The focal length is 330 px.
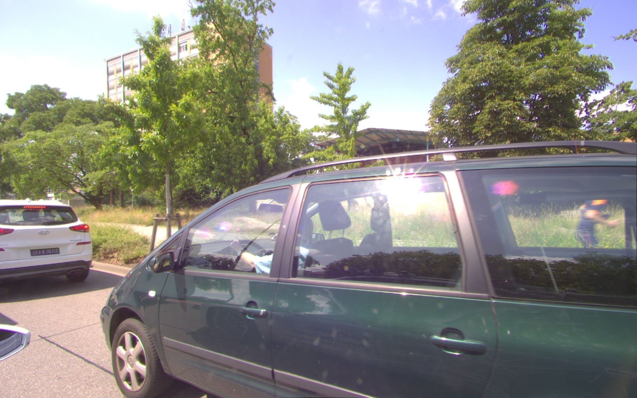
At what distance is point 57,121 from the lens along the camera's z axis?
51.4 metres

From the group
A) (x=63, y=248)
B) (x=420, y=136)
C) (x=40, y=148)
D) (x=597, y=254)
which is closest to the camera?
(x=597, y=254)

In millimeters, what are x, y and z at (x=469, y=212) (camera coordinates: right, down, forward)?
(619, 29, 1343)

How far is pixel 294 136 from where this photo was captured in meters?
18.8

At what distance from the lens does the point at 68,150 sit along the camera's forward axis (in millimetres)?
26970

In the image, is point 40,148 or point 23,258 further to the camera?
point 40,148

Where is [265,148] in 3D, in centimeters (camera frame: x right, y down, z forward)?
(-314, -320, 1925)

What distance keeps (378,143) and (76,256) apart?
48.6 metres

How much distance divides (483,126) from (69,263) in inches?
547

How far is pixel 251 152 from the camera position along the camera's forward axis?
19.2 meters

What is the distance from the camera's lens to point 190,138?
8.72 m

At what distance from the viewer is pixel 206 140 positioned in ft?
28.6

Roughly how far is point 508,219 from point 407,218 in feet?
1.33

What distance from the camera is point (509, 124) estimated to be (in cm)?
1222

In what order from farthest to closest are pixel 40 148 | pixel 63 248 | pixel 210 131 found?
pixel 40 148 → pixel 210 131 → pixel 63 248

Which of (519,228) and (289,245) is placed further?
(289,245)

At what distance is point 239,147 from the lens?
753 inches

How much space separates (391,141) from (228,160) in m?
36.7

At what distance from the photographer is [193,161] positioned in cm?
2043

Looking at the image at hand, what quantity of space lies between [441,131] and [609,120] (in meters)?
8.63

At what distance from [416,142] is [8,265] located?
4650 cm

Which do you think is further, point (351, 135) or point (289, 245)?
point (351, 135)

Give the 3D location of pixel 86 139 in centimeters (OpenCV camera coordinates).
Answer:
(-1921, -525, 2697)
